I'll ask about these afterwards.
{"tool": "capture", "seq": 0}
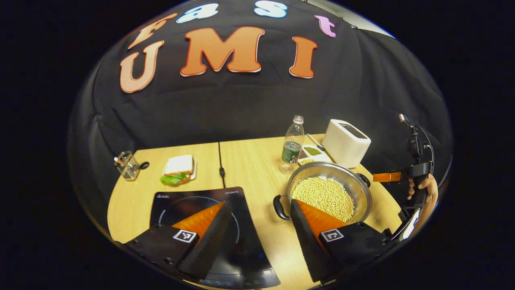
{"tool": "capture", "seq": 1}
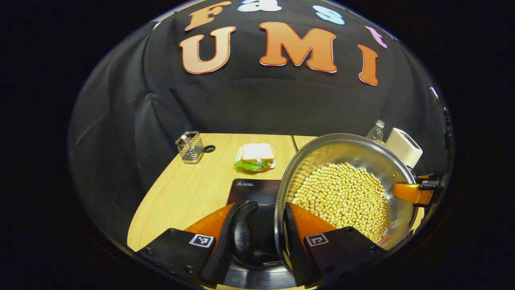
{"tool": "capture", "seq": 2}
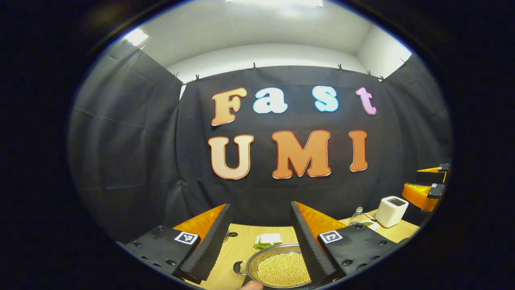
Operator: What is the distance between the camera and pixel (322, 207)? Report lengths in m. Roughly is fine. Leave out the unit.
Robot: 0.61
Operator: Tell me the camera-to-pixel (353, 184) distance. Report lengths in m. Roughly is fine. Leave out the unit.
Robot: 0.59
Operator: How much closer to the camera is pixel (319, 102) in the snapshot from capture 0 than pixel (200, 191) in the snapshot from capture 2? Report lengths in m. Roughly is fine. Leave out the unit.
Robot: 0.14
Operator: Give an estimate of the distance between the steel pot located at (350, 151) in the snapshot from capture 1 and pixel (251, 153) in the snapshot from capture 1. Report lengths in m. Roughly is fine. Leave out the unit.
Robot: 0.30
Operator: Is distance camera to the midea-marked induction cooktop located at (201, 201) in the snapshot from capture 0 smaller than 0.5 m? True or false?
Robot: true
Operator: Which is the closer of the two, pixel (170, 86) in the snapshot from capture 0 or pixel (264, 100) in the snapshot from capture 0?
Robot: pixel (170, 86) in the snapshot from capture 0
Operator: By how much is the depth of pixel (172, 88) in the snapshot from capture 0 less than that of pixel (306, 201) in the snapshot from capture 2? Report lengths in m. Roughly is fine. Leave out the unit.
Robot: 0.25
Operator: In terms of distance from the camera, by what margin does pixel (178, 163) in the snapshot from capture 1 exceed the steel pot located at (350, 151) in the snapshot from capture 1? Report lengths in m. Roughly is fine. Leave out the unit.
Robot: 0.22
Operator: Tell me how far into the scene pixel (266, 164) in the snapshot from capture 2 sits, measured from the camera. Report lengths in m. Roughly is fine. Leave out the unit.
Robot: 0.68
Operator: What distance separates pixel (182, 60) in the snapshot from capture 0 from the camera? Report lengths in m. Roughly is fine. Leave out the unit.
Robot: 0.31
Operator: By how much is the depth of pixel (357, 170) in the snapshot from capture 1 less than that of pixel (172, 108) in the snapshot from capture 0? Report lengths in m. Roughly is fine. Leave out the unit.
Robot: 0.22
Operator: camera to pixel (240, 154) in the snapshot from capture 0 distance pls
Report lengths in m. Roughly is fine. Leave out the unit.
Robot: 0.54
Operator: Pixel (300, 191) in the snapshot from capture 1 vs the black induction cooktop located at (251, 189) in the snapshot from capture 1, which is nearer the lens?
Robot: pixel (300, 191) in the snapshot from capture 1
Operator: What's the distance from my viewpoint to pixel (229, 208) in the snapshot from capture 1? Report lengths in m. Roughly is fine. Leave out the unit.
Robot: 0.12
